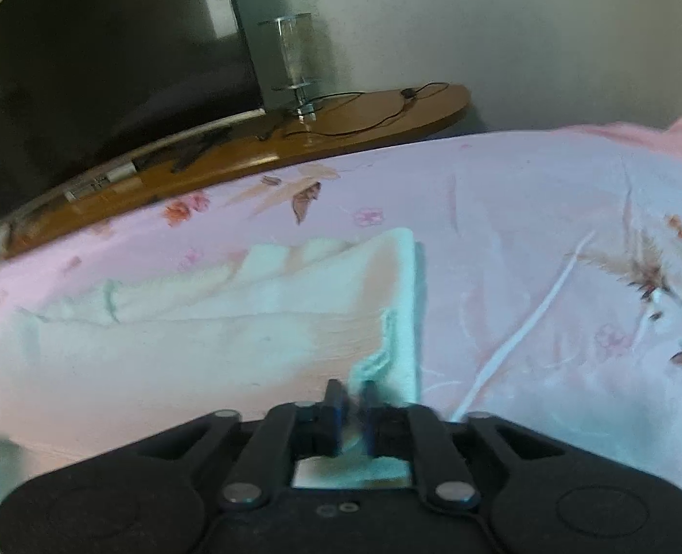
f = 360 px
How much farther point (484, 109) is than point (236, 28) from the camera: 342mm.
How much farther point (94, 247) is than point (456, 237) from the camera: 122mm.
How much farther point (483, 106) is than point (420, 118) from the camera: 244mm.
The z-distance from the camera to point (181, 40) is 623mm.
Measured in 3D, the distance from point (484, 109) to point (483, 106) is 10mm.
